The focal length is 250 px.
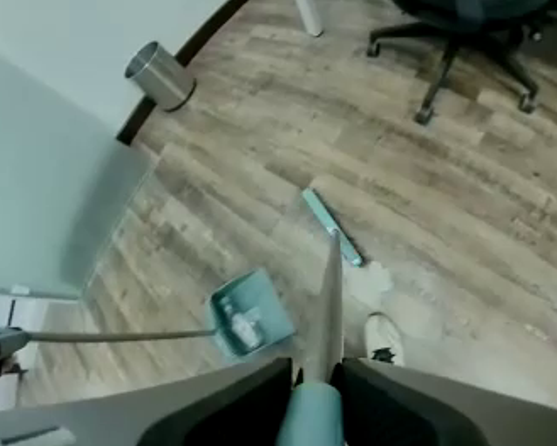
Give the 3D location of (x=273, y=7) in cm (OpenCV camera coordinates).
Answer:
(-6.9, -124.6, 124.8)

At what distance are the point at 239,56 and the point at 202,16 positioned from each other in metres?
0.433

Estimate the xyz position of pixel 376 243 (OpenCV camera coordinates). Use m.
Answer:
(0.289, 0.059, 0.712)

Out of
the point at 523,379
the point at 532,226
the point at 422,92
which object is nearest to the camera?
the point at 523,379

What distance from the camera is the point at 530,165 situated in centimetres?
56.0

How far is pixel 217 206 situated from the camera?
991 millimetres

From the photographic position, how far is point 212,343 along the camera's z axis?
852 millimetres

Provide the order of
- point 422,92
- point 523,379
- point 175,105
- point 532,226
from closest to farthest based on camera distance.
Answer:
point 523,379, point 532,226, point 422,92, point 175,105

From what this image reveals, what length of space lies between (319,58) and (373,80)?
0.284 meters

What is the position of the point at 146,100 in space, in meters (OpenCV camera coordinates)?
(-0.763, -0.688, 1.335)

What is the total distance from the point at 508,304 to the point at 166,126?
162.1 centimetres

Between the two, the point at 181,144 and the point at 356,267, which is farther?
the point at 181,144

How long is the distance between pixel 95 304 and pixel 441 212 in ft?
5.259

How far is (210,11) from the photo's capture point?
127.7 centimetres

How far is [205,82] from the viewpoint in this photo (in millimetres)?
1257

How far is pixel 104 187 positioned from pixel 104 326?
2.201 ft

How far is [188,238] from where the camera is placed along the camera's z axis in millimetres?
1012

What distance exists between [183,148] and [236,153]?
319 millimetres

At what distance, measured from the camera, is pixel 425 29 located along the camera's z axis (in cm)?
68.6

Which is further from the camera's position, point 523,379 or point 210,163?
point 210,163

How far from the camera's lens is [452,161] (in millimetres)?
672

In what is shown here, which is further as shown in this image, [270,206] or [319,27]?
[319,27]

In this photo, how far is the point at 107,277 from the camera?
3.902 ft
